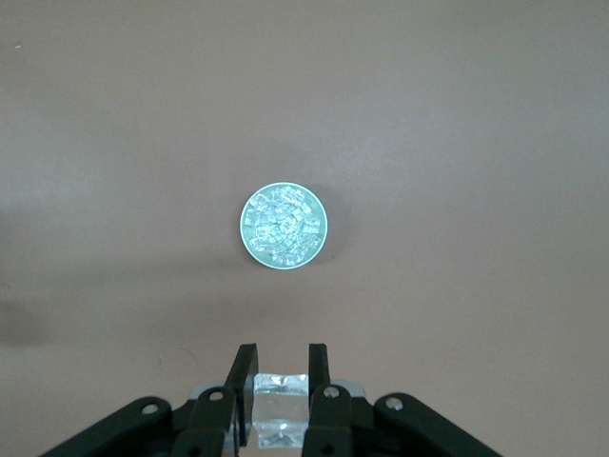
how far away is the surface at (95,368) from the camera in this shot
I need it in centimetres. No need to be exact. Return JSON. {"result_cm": 64}
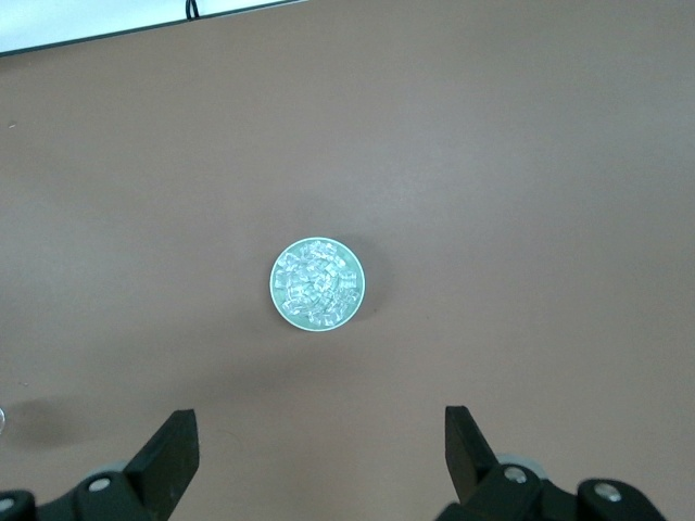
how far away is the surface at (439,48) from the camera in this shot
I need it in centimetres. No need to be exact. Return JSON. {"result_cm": 63}
